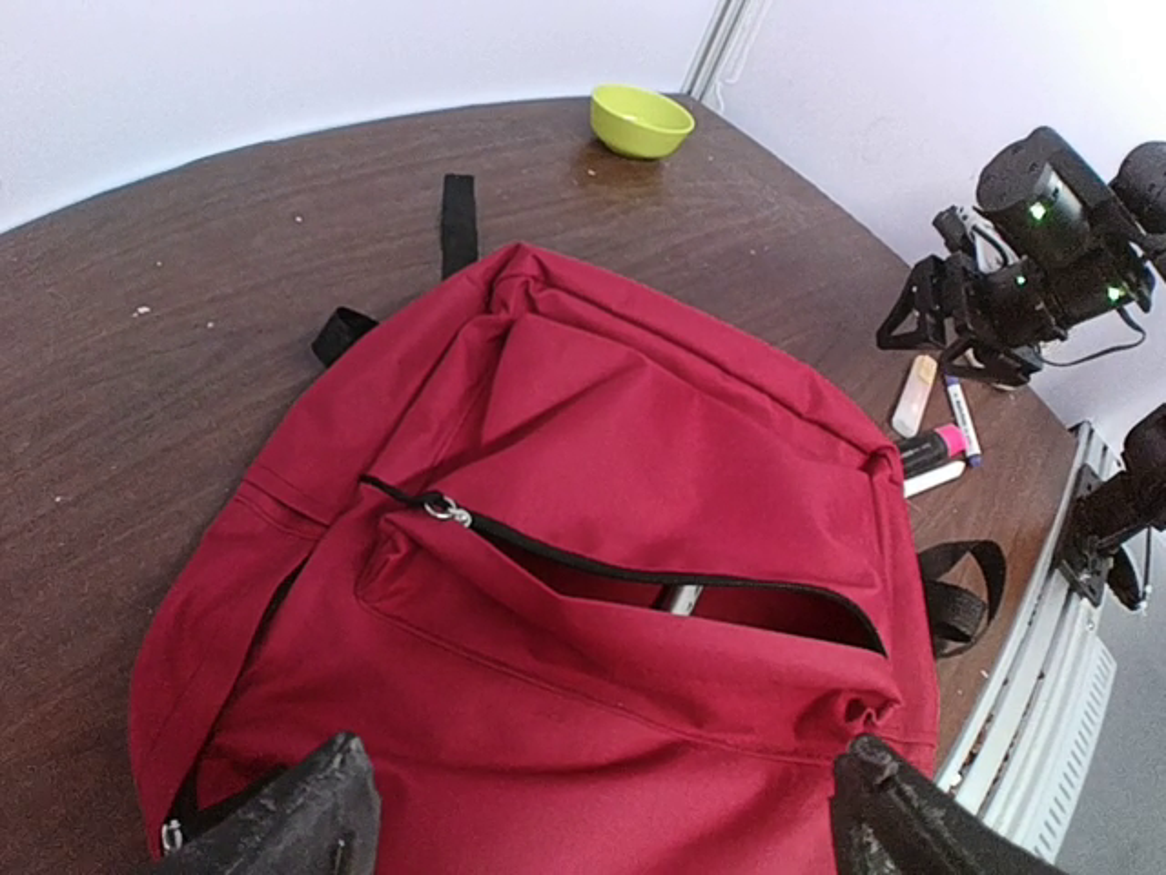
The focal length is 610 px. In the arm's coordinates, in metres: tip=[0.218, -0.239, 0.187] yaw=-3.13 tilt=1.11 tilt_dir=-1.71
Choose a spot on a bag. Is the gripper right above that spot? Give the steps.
Bag: pixel (552, 447)
Spot straight below the gripper: (506, 818)
Error right in the picture ≈ 0.008 m
Error up in the picture ≈ 0.155 m
Picture right, in the arm's axes = (cos(yaw), sin(yaw)) = (cos(-3.13), sin(-3.13)) = (-1.000, -0.012)
Picture up, in the arm's axes = (-sin(yaw), cos(yaw)) = (0.012, -1.000)
Move = error right · picture right + error up · picture up = 0.008 · (-1.000, -0.012) + 0.155 · (0.012, -1.000) = (-0.006, -0.155) m
Goal = tip + move = (0.218, -0.239) + (-0.006, -0.155) = (0.212, -0.394) m
Distance to move = √((-0.006)² + (-0.155)²) = 0.155 m
Lined up (within 0.02 m)? 0.155 ≥ 0.02, so no
